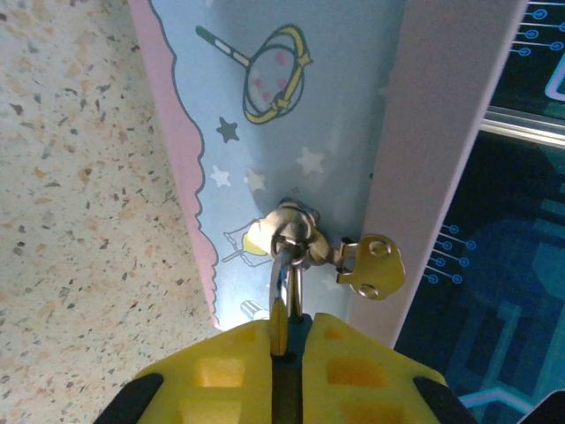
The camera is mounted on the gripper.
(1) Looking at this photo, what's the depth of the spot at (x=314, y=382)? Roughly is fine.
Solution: 6 cm
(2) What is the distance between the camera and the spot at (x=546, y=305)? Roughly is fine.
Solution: 60 cm
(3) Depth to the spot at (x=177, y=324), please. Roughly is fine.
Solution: 16 cm
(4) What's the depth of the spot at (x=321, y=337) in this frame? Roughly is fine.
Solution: 8 cm
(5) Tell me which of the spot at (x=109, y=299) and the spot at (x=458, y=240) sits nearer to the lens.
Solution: The spot at (x=109, y=299)
